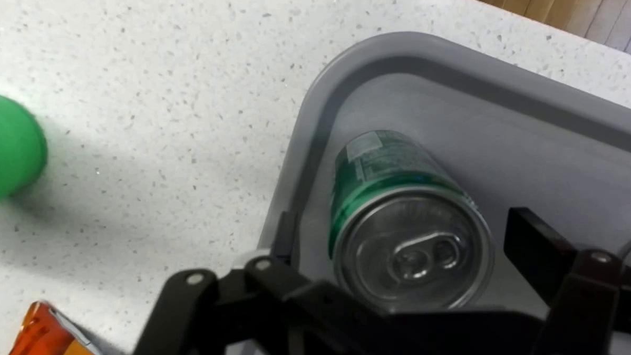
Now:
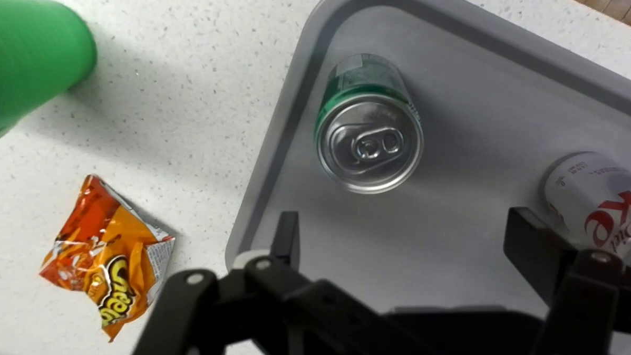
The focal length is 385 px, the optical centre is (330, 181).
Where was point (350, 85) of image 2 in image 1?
[376, 174]
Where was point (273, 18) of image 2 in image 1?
[264, 96]
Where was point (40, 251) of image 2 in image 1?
out of view
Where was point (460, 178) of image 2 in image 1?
[509, 273]
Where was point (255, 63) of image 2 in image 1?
[244, 150]
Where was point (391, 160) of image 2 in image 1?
[447, 277]
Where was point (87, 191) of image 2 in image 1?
[31, 324]
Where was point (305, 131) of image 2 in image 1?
[309, 228]
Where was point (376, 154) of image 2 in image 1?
[425, 271]
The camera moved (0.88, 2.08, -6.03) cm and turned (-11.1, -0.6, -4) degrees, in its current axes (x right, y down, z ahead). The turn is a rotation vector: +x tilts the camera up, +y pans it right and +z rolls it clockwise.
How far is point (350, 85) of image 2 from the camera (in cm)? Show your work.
Same point in image 1: (376, 174)
Lens distortion: small
With the camera's turn undone = (376, 174) rotated by (11.1, 0.6, 4) degrees = (384, 102)
Shift in x = 384 − 350 = 34 px
Pixels from centre = 384 − 330 = 54 px
Depth = (focal length × move right − pixels from centre × move ahead) / shift = (385 × 0.88 − 54 × (-6.03)) / 34 = (338.8 − (-325.62)) / 34 = 664.42 / 34 = 19.5 cm
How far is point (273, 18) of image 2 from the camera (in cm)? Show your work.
Same point in image 1: (264, 96)
Lens distortion: small
With the camera's turn undone = (264, 96) rotated by (11.1, 0.6, 4) degrees = (273, 9)
Shift in y = 9 − 18 = -9 px, too small to triangulate
Depth by eye ≈ 26.4 cm
